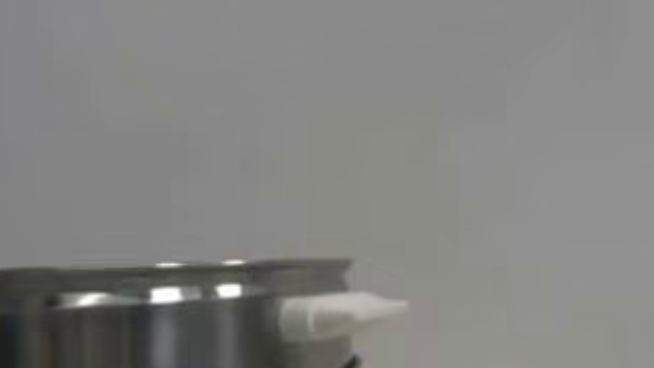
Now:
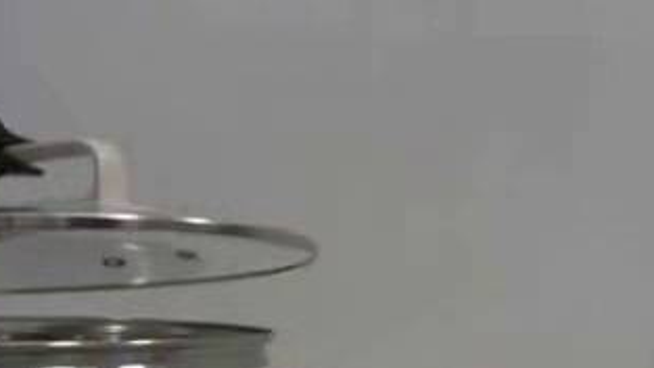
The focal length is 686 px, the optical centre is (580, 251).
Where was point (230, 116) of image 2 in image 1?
[278, 72]
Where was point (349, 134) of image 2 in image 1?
[393, 78]
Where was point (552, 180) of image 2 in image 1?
[596, 102]
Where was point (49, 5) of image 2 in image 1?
out of view
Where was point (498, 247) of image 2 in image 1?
[549, 174]
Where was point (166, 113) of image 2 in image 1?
[217, 77]
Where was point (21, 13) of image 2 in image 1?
out of view
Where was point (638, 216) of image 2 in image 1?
out of view
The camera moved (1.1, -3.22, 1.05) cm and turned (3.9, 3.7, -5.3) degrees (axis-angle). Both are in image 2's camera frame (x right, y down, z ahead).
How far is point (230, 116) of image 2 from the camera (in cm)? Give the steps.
Same point in image 1: (278, 72)
Lens distortion: small
Corrected for the turn = (278, 72) rotated by (-3.9, -3.7, 5.3) degrees = (245, 87)
Shift in y = 87 - 116 = -29 px
Pixels from centre = 87 - 251 = -164 px
Depth = (focal length * move down - pixels from centre * move ahead) / shift = (686 * (-3.22) - (-164) * 1.05) / (-29) = (-2208.92 - (-172.2)) / (-29) = -2036.72 / (-29) = 70.2 cm
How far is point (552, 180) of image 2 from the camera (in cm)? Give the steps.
Same point in image 1: (596, 102)
Lens distortion: small
Corrected for the turn = (596, 102) rotated by (-3.9, -3.7, 5.3) degrees = (563, 150)
Shift in y = 150 - 180 = -30 px
Pixels from centre = 150 - 251 = -101 px
Depth = (focal length * move down - pixels from centre * move ahead) / shift = (686 * (-3.22) - (-101) * 1.05) / (-30) = (-2208.92 - (-106.05)) / (-30) = -2102.87 / (-30) = 70.1 cm
